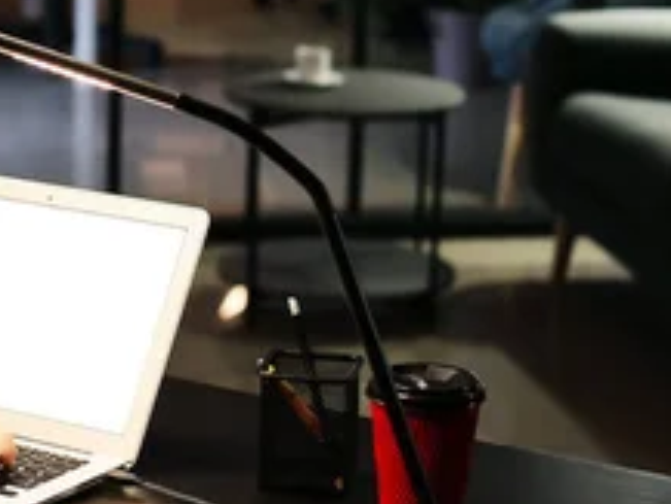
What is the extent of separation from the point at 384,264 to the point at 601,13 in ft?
2.54

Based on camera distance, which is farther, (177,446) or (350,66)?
(350,66)

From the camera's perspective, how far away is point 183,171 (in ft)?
21.6

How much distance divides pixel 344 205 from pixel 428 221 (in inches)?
8.4

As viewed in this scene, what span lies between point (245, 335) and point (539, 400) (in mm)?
695

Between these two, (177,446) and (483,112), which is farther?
(483,112)

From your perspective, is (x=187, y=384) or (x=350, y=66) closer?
(x=187, y=384)

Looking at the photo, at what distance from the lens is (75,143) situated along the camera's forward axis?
660 centimetres

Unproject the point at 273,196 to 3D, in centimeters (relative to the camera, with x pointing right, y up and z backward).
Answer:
(-16, 14, -645)

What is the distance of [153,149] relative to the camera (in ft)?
21.9

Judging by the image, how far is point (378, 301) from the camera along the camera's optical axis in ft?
18.1

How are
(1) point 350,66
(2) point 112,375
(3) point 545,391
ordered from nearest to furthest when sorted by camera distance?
(2) point 112,375 < (3) point 545,391 < (1) point 350,66

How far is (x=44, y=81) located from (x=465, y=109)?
118 cm

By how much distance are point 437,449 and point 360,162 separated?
13.8 ft

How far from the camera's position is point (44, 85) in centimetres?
678

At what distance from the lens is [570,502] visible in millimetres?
2052

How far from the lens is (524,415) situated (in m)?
4.81

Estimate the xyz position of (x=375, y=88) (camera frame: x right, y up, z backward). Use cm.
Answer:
(9, 35, -538)

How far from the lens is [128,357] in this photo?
2.09 meters

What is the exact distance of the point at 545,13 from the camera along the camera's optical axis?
6.27m

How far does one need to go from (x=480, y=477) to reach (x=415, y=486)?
33 cm

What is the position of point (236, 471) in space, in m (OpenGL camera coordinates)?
(-0.08, -0.18, -2.10)

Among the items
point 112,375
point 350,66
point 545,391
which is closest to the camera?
point 112,375
